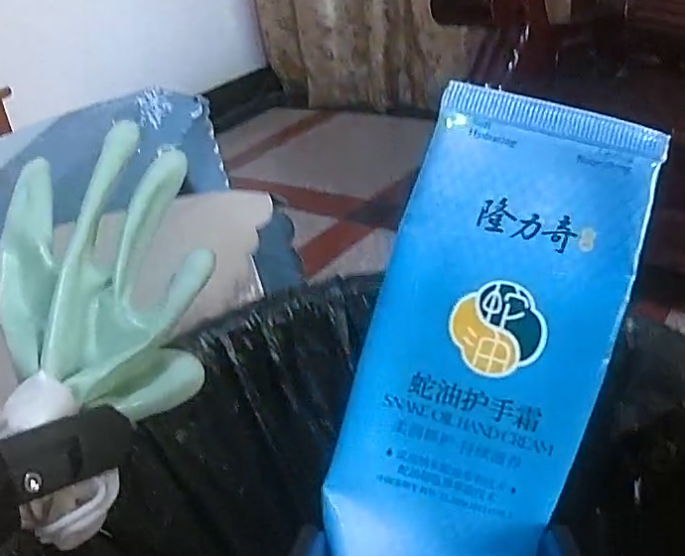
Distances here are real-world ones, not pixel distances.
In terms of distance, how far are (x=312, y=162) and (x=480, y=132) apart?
6.126 ft

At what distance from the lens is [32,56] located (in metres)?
1.851

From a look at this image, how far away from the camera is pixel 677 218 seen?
0.933 metres

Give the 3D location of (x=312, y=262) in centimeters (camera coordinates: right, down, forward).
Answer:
(-7.0, -3.6, 140.2)

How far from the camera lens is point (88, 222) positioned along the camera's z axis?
0.612ft

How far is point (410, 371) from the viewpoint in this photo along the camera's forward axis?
4.62 inches

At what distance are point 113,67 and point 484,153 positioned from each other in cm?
234.5

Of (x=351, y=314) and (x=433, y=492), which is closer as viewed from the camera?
(x=433, y=492)

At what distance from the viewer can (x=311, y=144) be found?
2091 millimetres

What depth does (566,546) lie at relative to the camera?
0.323 ft

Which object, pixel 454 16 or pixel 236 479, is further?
pixel 454 16

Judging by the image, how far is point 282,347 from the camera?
31.6cm

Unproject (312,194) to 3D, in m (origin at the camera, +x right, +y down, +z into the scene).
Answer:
(-0.089, -0.240, 1.728)

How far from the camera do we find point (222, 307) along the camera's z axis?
0.471 meters

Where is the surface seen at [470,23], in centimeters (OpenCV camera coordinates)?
(22.1, -49.3, 107.4)

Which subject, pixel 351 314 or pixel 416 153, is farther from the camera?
pixel 416 153

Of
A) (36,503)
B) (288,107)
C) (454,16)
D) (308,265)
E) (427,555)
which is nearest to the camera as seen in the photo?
(427,555)

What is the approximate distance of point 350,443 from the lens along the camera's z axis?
0.385ft

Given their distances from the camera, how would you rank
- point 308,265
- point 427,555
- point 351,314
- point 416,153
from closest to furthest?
point 427,555, point 351,314, point 308,265, point 416,153

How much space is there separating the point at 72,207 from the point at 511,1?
0.819 metres

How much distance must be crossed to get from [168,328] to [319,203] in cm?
149.2

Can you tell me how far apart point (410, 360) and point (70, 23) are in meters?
2.290

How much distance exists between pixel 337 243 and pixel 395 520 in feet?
4.445
